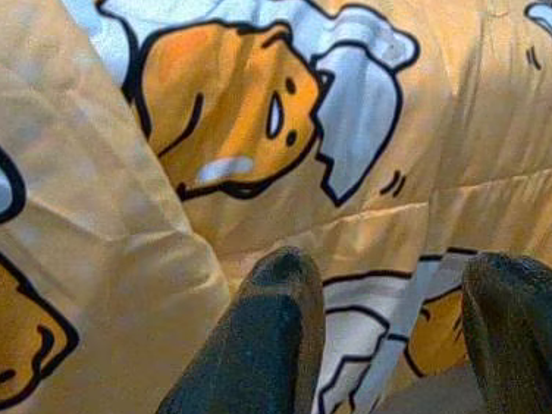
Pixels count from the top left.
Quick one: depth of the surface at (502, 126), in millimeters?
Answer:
528 mm.
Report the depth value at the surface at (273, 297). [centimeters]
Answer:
8 cm.
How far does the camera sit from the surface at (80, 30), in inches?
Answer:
12 in.
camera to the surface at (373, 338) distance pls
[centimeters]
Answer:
49 cm.
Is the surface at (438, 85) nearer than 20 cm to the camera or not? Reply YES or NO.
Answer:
NO.
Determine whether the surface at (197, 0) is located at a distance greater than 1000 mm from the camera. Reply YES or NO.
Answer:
NO.
